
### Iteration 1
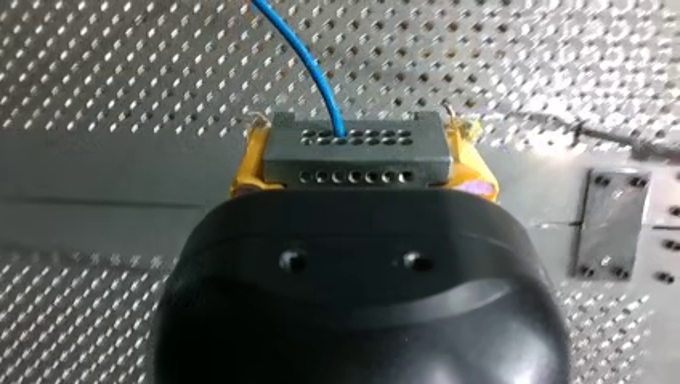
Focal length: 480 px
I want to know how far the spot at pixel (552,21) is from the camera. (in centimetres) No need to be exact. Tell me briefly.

39 cm or so.

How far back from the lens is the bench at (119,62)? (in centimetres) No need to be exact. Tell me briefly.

Approximately 42 cm.

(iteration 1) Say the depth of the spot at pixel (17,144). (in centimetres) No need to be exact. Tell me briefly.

The depth is 44 cm.

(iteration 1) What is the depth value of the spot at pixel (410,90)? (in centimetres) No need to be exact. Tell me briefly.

Depth: 41 cm.


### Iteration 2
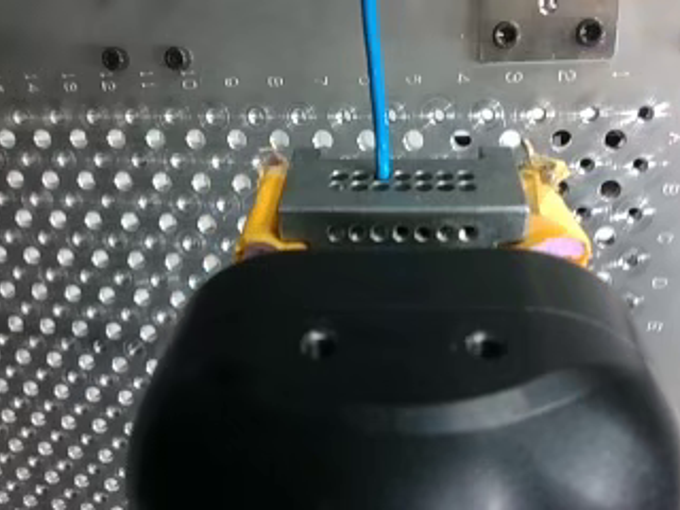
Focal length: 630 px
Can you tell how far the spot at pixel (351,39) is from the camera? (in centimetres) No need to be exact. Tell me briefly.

Roughly 26 cm from the viewpoint.

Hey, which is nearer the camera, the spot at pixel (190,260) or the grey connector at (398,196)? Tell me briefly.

The grey connector at (398,196).

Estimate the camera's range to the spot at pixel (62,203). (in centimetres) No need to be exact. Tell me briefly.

Approximately 33 cm.


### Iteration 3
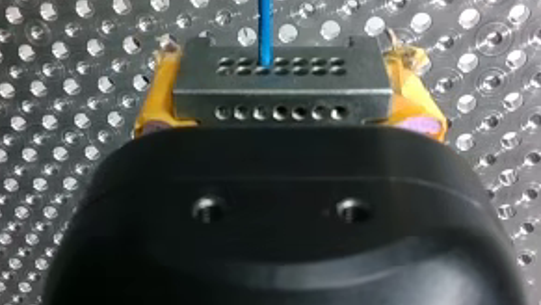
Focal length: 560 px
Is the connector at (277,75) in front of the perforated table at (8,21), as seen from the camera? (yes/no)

yes

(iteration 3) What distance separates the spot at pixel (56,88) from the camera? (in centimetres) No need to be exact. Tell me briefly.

I'd estimate 30 cm.

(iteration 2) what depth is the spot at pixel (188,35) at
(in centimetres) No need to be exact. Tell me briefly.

28 cm or so.

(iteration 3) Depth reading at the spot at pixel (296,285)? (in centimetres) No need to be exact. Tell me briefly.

That's 7 cm.

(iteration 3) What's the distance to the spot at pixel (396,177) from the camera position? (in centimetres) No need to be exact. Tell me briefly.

8 cm from the camera.

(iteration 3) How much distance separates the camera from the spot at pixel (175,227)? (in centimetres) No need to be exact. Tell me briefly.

7 cm, roughly.

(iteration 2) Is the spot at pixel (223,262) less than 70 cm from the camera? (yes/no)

yes

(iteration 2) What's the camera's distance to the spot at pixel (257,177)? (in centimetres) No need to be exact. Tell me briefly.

The depth is 30 cm.

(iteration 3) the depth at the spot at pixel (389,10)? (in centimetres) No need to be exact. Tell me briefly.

Roughly 25 cm from the viewpoint.

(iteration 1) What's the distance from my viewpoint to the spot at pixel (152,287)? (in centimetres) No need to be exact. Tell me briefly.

Roughly 47 cm.

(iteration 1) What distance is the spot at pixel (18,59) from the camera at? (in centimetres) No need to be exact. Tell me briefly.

Around 42 cm.

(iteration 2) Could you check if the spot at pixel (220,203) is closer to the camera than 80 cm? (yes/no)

yes

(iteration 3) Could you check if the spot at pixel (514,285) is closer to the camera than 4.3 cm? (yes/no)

no

